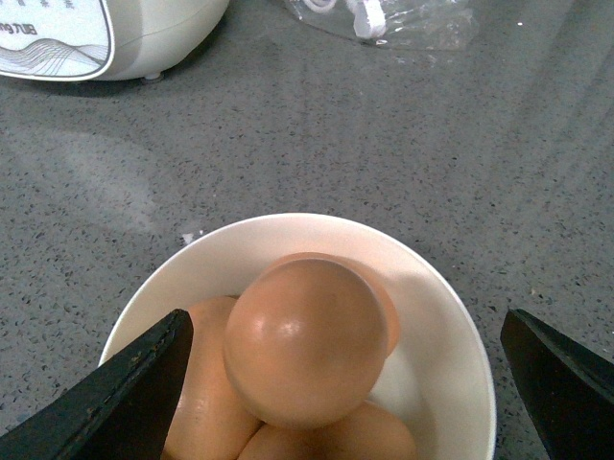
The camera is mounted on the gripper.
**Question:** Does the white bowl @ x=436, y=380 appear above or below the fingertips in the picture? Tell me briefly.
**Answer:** The white bowl @ x=436, y=380 appears below the fingertips in the picture.

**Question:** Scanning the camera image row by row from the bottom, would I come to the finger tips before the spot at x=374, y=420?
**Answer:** No.

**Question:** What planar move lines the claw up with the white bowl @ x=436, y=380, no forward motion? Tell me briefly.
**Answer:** That's 3.5 cm right and 3.7 cm down.

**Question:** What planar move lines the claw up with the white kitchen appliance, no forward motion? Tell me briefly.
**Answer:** That's 16.2 cm left and 5.7 cm up.

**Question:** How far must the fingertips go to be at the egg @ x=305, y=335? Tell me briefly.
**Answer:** Roughly 2.0 cm.

